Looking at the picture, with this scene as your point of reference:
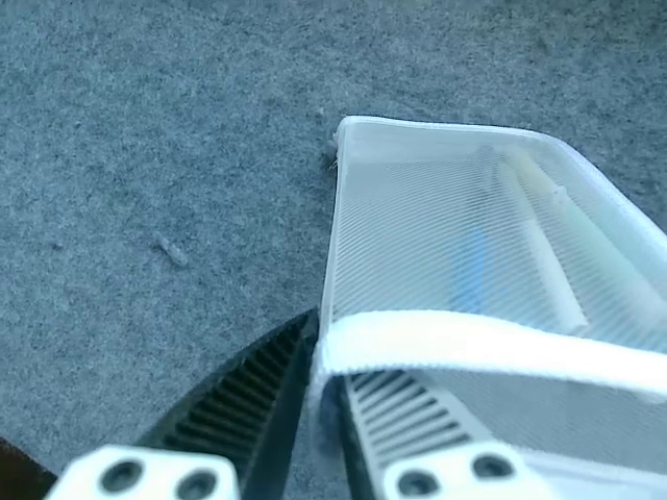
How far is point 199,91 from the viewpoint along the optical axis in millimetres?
305

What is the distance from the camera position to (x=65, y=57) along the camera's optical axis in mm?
324

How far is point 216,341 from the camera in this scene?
27.7cm

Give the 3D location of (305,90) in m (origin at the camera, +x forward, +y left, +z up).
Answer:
(0.294, 0.018, 0.101)

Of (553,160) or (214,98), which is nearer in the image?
(553,160)

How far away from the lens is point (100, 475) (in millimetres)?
72

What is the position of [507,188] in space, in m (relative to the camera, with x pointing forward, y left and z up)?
(0.247, -0.090, 0.033)

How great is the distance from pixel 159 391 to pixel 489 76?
26.7 cm

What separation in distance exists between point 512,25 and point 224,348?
0.837 feet

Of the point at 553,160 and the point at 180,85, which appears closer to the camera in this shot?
the point at 553,160

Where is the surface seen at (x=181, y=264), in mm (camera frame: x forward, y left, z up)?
(286, 93, -8)

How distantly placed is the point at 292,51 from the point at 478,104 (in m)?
0.121

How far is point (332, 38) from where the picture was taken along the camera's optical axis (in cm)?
29.7

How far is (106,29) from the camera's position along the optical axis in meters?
0.323

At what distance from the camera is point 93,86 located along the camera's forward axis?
317 mm

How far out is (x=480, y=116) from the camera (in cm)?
27.5

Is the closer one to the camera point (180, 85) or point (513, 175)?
point (513, 175)

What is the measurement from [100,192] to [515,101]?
0.857ft

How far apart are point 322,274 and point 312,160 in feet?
0.229

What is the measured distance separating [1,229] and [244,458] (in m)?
0.308

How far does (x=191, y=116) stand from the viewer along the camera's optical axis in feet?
0.995
